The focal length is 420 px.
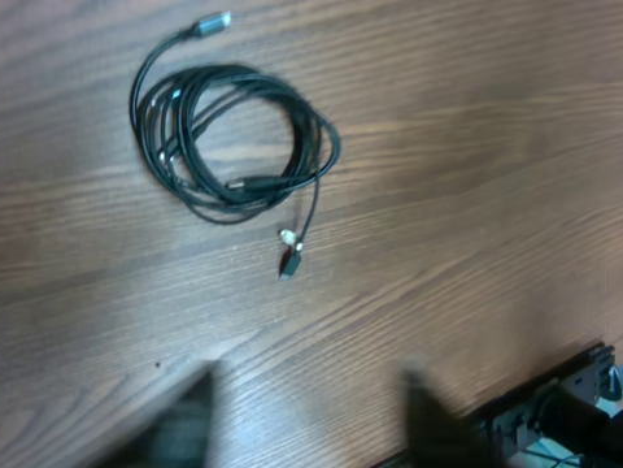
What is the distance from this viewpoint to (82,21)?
0.29 metres

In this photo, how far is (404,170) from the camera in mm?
423

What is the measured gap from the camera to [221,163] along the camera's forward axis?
346mm

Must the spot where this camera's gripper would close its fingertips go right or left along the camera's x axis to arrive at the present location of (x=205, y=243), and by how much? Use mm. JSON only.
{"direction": "left", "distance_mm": 88}

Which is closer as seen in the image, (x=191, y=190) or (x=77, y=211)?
(x=77, y=211)

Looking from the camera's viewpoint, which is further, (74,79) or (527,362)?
(527,362)

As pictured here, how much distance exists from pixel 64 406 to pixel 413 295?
336mm

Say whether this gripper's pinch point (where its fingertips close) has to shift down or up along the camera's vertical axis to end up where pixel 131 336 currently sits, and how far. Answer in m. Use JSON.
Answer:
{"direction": "down", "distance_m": 0.048}

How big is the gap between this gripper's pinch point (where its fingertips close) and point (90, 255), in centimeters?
27.8

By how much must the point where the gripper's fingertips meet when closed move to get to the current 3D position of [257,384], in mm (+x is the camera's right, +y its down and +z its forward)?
(-50, 106, 299)

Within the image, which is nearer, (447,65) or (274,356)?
(274,356)

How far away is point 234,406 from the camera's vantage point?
388mm

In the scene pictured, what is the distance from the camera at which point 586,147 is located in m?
0.53

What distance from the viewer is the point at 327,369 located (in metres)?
0.42

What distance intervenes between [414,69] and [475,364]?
35.2cm

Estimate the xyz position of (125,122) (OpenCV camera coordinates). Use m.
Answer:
(-0.138, -0.082, 0.312)

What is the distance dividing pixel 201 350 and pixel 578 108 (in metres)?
0.52

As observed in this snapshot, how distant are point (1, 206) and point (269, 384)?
0.26m

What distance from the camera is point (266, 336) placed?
0.39 m

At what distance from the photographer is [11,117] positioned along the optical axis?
283 millimetres

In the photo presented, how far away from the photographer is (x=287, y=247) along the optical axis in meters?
0.38

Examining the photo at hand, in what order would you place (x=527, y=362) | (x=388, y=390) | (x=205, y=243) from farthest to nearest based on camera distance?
1. (x=527, y=362)
2. (x=388, y=390)
3. (x=205, y=243)

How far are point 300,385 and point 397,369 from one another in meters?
0.12

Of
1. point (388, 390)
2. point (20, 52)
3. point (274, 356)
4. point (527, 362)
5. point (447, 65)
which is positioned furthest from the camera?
point (527, 362)

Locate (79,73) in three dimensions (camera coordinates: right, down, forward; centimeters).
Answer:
(-16.2, -11.2, 29.5)

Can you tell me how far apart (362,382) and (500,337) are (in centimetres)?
20.1

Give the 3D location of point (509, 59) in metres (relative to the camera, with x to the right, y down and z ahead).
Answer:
(0.216, -0.191, 0.456)
